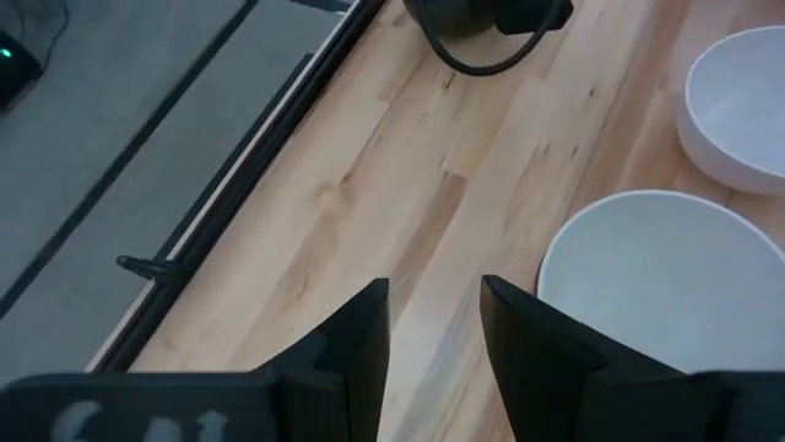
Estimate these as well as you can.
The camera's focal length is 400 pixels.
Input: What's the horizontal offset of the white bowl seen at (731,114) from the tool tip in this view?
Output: right 31.4 centimetres
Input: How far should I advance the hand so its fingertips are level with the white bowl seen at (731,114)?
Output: 29.9 centimetres
